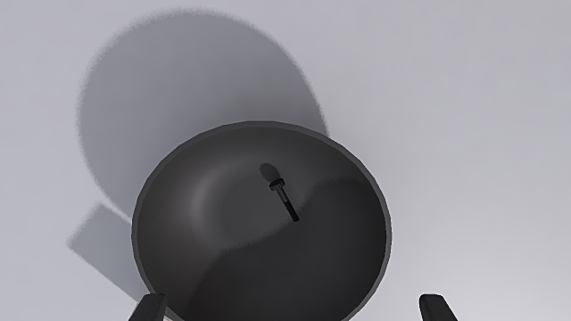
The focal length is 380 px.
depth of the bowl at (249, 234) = 24.8 cm
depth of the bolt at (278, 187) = 22.7 cm
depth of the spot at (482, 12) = 21.0 cm
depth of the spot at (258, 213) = 24.3 cm
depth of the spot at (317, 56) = 21.6 cm
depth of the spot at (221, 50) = 21.4 cm
